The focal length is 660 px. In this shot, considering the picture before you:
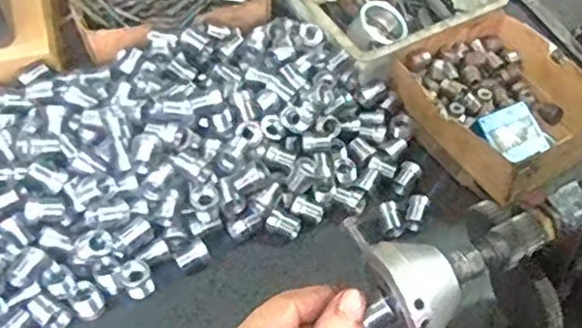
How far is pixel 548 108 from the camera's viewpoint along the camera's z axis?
589 millimetres

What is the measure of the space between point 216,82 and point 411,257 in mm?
312

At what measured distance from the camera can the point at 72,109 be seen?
54.1 cm

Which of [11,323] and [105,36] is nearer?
[11,323]

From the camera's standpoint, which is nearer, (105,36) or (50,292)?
(50,292)

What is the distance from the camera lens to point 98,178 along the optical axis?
1.650ft

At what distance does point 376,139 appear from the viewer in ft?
1.872

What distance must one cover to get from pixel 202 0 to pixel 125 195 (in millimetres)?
245

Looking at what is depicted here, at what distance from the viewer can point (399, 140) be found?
22.29 inches

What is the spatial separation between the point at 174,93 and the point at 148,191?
78mm

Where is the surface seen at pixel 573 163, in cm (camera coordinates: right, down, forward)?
(24.6, -0.1, 54.7)

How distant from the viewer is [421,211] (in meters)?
0.511

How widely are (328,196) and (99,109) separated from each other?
185 mm

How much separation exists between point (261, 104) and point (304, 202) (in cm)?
8.9

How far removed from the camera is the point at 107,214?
49.3cm

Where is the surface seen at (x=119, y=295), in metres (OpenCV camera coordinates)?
(-0.119, 0.094, 0.499)

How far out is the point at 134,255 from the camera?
498 mm

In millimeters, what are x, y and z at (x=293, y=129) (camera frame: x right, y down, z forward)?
(4, -28, 548)

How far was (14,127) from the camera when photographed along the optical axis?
53.8 cm
